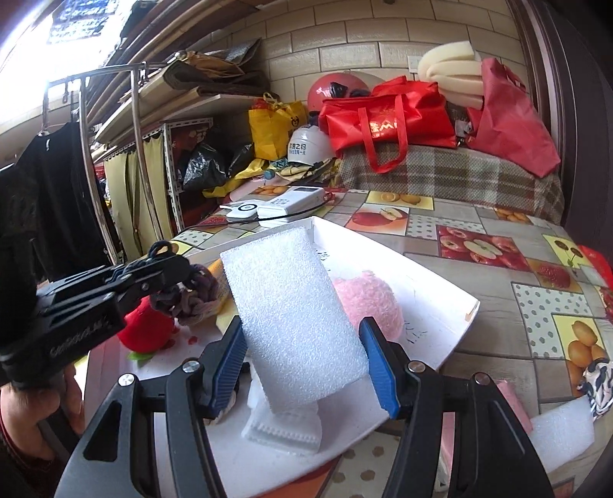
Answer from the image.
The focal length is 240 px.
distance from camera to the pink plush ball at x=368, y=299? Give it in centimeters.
Approx. 17.0 cm.

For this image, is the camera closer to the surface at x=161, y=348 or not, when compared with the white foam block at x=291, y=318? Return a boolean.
False

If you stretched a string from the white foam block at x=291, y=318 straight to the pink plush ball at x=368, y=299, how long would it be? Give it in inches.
Approx. 3.3 in.

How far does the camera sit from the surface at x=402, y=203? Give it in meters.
Approx. 0.478 m.

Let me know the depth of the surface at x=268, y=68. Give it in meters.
Approx. 0.892 m.

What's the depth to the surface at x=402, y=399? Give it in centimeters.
Approx. 6.1 cm.

